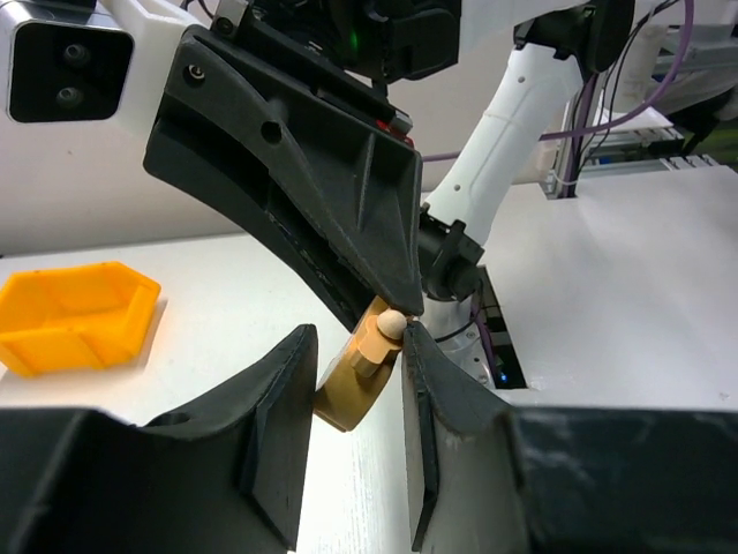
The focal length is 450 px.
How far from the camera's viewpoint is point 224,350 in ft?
1.875

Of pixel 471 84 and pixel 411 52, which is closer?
pixel 411 52

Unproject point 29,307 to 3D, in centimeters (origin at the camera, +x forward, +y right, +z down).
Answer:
(58.8, -45.3, 3.2)

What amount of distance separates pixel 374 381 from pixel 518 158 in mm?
380

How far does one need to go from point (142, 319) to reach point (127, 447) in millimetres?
620

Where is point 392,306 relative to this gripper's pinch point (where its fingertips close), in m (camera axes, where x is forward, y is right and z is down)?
(0.000, 0.013, -0.009)

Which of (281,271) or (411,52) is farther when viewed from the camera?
(281,271)

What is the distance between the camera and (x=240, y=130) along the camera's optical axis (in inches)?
6.36

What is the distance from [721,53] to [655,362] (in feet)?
3.026

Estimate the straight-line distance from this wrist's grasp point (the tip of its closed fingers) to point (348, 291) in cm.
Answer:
1.9

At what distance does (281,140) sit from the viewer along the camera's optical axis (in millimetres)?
158

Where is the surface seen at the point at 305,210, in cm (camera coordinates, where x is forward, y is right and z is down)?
(15.9, -2.4, -2.6)

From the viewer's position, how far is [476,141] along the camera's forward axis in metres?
0.448

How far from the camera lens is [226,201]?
0.178m

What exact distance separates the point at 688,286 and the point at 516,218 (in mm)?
260

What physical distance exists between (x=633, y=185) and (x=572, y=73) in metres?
0.460

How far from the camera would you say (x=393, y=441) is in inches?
1.72

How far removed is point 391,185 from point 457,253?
0.267m

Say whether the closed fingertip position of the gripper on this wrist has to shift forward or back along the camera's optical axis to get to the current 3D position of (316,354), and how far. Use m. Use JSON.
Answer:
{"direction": "back", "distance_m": 0.038}

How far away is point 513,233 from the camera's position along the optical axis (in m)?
0.708

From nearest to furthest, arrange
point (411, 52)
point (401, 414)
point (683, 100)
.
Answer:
point (401, 414)
point (411, 52)
point (683, 100)

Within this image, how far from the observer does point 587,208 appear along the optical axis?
745 mm

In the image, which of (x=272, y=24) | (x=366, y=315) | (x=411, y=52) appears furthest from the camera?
(x=411, y=52)

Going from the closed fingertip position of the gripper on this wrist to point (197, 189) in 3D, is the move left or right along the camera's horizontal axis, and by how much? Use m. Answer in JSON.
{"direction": "left", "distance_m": 0.064}

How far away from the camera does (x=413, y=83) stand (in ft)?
2.281

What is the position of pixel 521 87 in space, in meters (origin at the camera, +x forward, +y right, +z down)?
(0.425, 0.143, -0.186)
